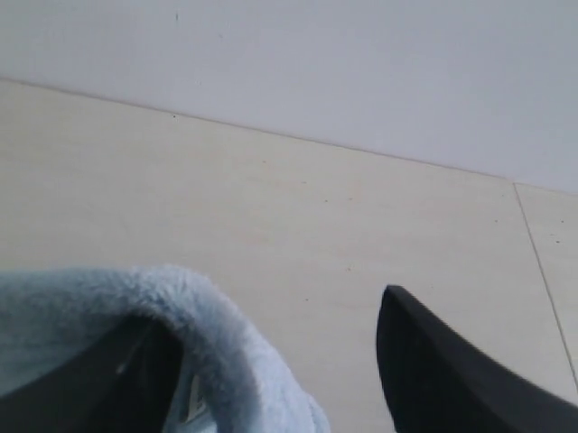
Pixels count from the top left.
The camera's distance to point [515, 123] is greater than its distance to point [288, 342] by 9.4 cm.
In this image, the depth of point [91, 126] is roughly 37.0 cm.
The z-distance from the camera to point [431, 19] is 31.6 cm.
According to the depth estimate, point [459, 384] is 7.2 cm from the camera.
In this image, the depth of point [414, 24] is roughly 32.0 cm.
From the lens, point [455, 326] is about 38.2 cm away.
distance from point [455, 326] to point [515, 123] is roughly 19.6 cm
